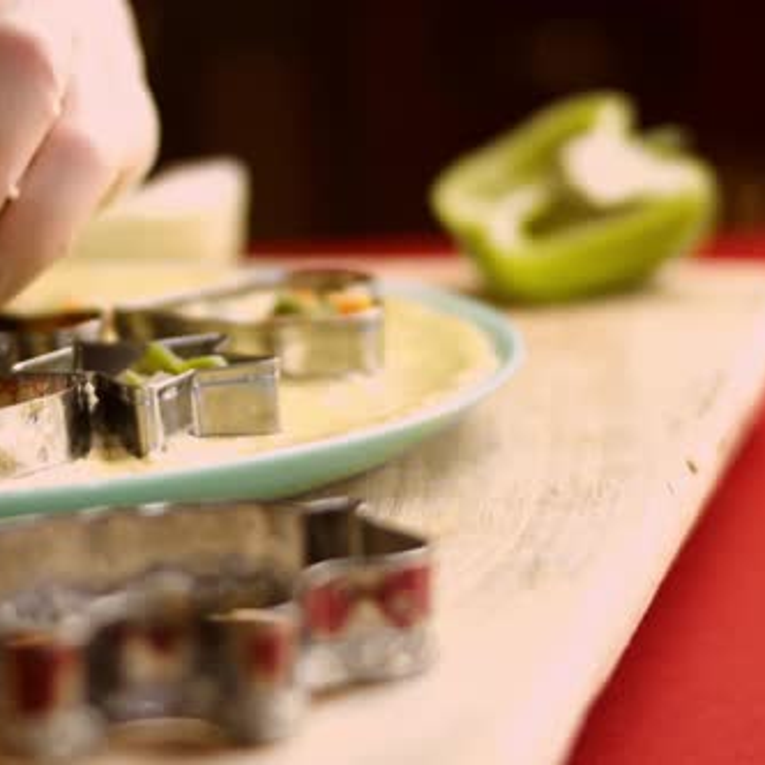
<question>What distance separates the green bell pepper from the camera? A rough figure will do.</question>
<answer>961mm</answer>
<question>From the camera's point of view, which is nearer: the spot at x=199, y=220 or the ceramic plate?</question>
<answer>The ceramic plate</answer>
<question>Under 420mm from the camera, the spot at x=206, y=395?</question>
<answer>No</answer>
